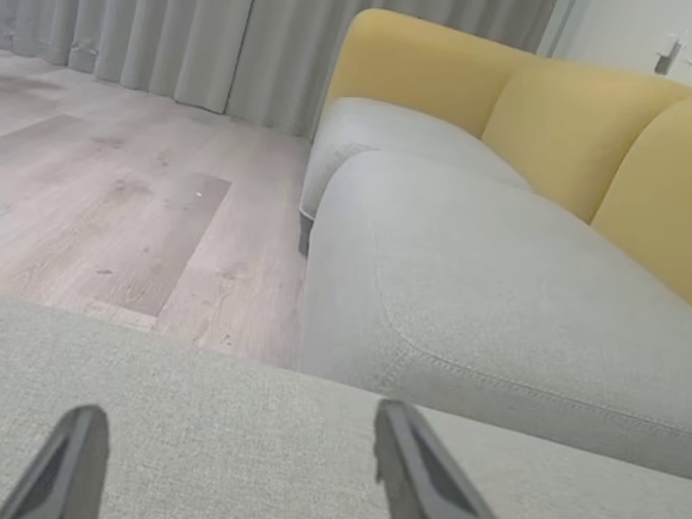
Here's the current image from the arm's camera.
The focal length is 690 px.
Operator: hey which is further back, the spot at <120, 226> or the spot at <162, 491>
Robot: The spot at <120, 226>.
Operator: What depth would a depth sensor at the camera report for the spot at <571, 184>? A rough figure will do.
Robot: 189 centimetres.
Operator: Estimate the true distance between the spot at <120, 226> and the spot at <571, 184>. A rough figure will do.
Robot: 114 centimetres.
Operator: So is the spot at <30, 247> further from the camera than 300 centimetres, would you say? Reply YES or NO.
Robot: NO.
